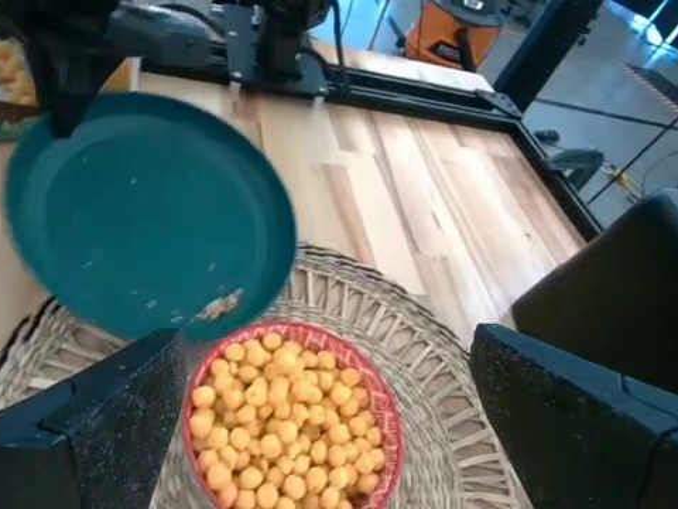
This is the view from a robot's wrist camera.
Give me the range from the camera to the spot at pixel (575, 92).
3224 millimetres

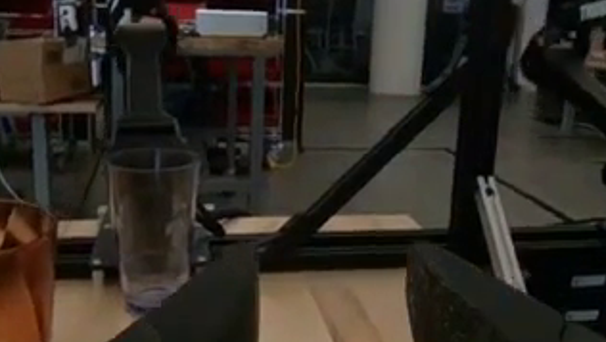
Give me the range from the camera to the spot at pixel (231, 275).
89 millimetres

